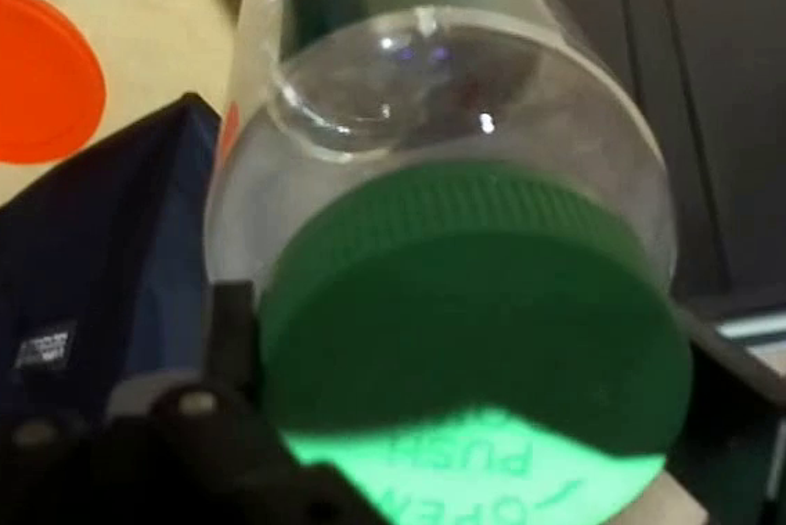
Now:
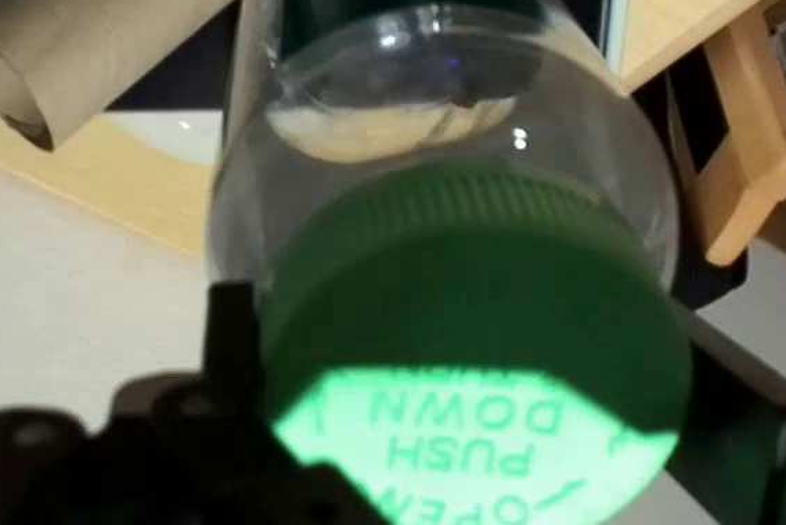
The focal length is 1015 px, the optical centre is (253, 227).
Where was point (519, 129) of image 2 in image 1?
moved
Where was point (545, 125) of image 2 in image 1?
moved
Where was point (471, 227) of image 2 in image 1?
moved
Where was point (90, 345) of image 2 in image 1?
out of view
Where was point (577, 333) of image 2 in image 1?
moved
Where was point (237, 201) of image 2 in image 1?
moved
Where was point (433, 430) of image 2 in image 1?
moved
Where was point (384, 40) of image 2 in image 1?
moved
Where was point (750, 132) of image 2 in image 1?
out of view
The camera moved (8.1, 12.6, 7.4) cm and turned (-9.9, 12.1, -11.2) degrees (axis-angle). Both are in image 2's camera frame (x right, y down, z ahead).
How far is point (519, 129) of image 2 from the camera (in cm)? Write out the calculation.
Match in image 1: it moved, so can't triangulate
Depth by eye ~ 14.8 cm
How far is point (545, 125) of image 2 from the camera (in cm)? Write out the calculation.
Match in image 1: it moved, so can't triangulate
Depth by eye ~ 14.8 cm
